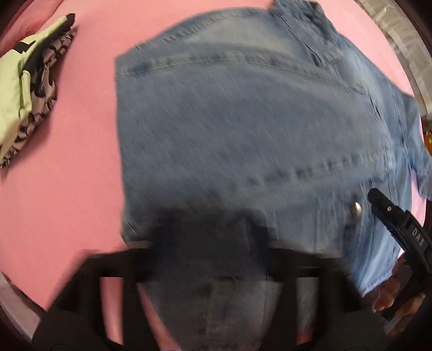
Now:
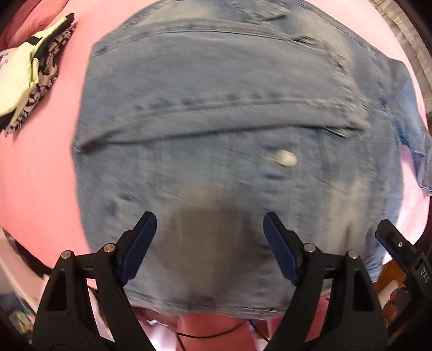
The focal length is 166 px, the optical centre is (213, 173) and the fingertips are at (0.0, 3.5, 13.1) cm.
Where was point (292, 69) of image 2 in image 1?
[357, 126]
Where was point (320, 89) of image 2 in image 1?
[373, 143]
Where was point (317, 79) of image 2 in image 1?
[370, 133]
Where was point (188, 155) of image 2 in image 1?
[292, 222]
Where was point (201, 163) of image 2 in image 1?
[304, 228]
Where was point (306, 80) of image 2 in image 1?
[366, 136]
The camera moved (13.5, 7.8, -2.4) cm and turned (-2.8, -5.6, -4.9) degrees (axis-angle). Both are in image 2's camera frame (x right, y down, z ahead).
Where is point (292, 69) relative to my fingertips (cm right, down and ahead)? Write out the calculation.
In image 1: (357, 126)
Lens distortion: too large to triangulate
Depth ≈ 16.5 cm
Right of the camera ≈ 10.1 cm
Down from the camera ≈ -13.5 cm
From the fingertips = (right, down, depth) − fingertips = (10.1, -13.5, 16.5) − (0.0, 3.5, 13.1) = (10.1, -17.0, 3.4) cm
Between the fingers? no
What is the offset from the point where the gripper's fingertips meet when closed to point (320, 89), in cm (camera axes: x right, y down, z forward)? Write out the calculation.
In image 1: (373, 143)
Lens distortion: too large to triangulate
Depth ≈ 16.3 cm
Right of the camera ≈ 13.9 cm
Down from the camera ≈ -11.0 cm
From the fingertips = (right, down, depth) − fingertips = (13.9, -11.0, 16.3) − (0.0, 3.5, 13.1) = (13.9, -14.5, 3.2) cm
Between the fingers? no
